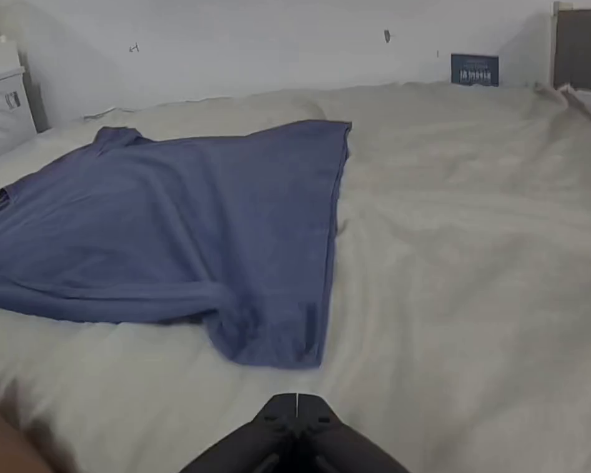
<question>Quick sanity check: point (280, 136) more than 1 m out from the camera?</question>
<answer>no</answer>
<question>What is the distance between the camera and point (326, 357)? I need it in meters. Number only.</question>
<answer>0.205</answer>
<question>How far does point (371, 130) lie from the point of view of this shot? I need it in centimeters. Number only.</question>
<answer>56.9</answer>
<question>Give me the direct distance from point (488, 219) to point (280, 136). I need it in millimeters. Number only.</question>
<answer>329</answer>
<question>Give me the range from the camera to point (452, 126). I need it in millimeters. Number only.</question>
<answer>554</answer>
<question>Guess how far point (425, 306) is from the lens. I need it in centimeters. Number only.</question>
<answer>23.0</answer>
